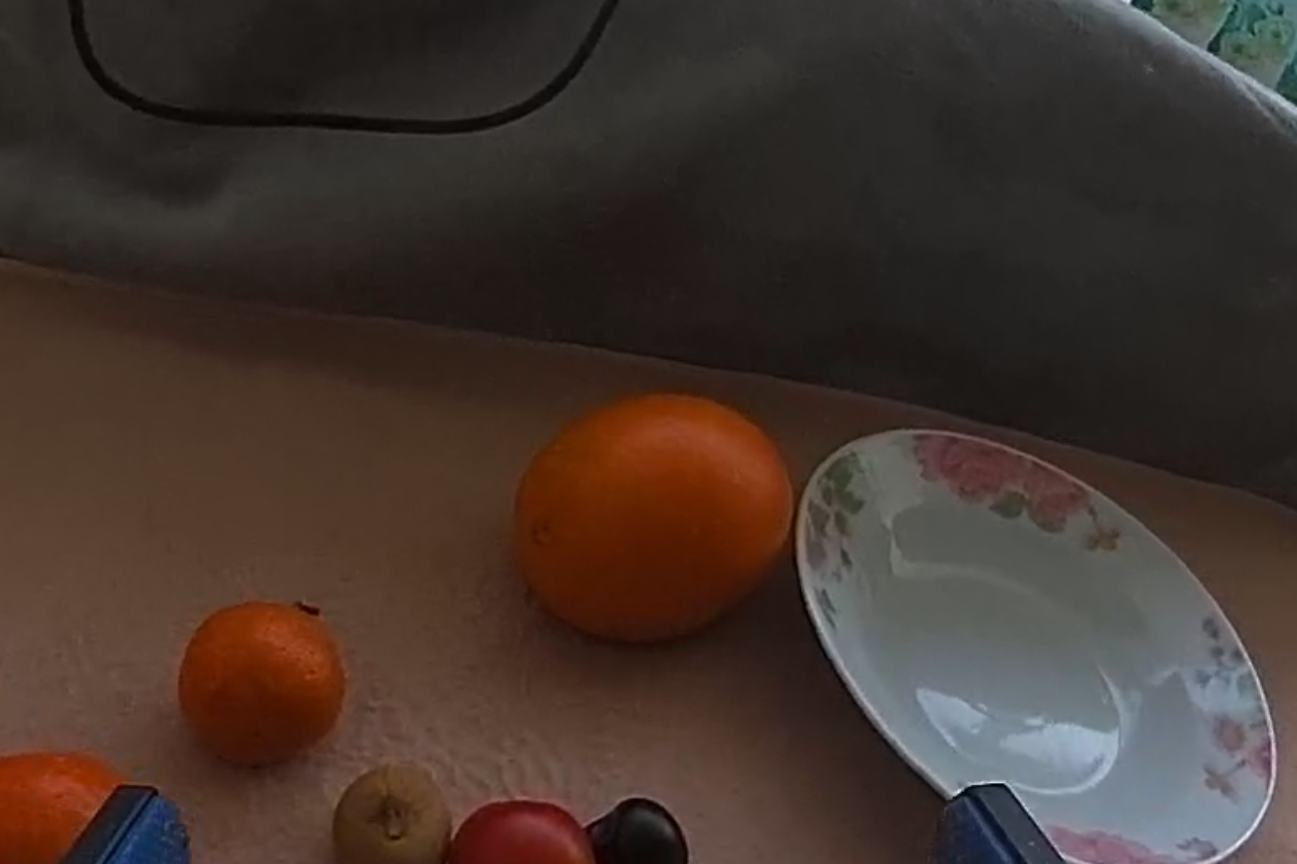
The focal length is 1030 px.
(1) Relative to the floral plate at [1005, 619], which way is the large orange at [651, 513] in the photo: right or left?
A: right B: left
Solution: B: left
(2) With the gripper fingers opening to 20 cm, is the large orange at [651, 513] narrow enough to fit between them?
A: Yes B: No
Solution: A: Yes
